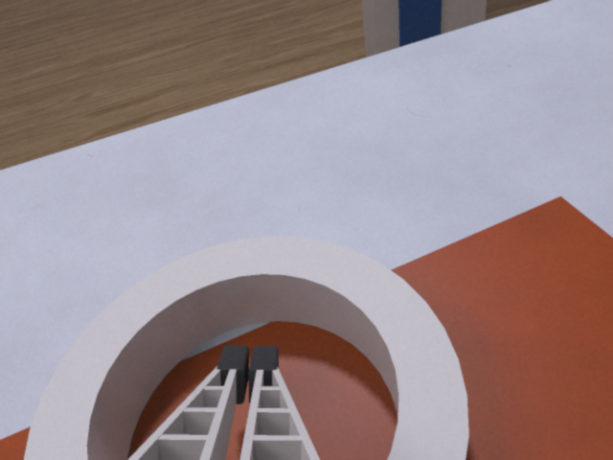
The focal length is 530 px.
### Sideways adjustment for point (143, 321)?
31 millimeters to the left to line up with point (143, 321).

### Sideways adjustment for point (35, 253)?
93 millimeters to the left to line up with point (35, 253).

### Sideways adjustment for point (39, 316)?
79 millimeters to the left to line up with point (39, 316).

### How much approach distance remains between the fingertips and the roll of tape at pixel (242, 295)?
About 22 millimeters, forward only.

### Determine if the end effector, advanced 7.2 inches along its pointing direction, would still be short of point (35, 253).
No.

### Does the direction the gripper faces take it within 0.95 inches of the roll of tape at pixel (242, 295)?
Yes.

